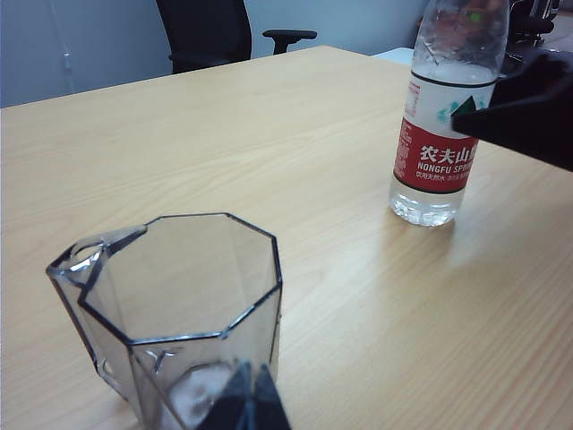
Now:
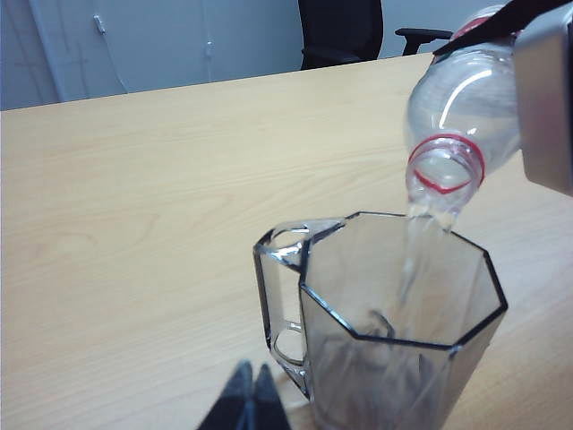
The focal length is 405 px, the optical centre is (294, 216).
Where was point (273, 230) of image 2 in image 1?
[73, 248]
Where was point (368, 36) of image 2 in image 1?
[237, 39]
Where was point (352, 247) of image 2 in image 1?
[160, 253]
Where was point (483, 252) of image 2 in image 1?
[272, 238]
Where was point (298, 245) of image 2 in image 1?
[90, 261]
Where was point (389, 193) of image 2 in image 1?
[243, 191]
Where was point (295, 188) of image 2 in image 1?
[145, 199]
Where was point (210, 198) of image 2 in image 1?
[48, 222]
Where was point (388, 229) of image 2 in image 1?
[192, 230]
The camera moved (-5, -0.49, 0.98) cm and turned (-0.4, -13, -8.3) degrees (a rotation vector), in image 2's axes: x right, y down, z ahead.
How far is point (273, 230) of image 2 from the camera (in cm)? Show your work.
In image 1: (73, 248)
Lens distortion: small
Without the rotation = (73, 248) rotated by (0.4, 13, 8.3) degrees = (179, 219)
Shift in x = 179 − 273 = -94 px
Pixels from centre = 179 − 294 = -115 px
Depth = (focal length × move right − pixels from centre × move ahead) / shift = (405 × (-5) − (-115) × 0.98) / (-94) = (-2025 − (-112.7)) / (-94) = -1912.3 / (-94) = 20.3 cm
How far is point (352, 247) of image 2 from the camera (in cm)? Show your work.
In image 1: (160, 253)
Lens distortion: small
Without the rotation = (160, 253) rotated by (0.4, 13, 8.3) degrees = (253, 236)
Shift in x = 253 − 352 = -99 px
Pixels from centre = 253 − 294 = -41 px
Depth = (focal length × move right − pixels from centre × move ahead) / shift = (405 × (-5) − (-41) × 0.98) / (-99) = (-2025 − (-40.18)) / (-99) = -1984.82 / (-99) = 20.0 cm
